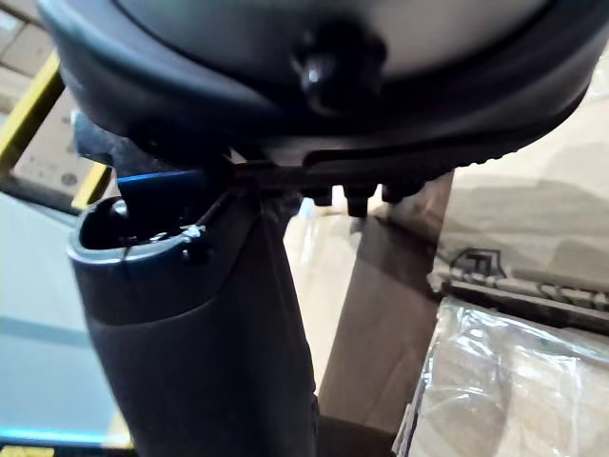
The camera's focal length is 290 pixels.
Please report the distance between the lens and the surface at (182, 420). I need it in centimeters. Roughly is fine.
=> 6
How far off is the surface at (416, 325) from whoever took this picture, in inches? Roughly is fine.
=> 5
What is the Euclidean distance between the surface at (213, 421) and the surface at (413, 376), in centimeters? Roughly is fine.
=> 10
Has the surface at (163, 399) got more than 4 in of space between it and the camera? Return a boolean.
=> False
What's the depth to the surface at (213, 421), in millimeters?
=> 64
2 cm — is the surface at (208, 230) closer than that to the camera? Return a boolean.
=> False
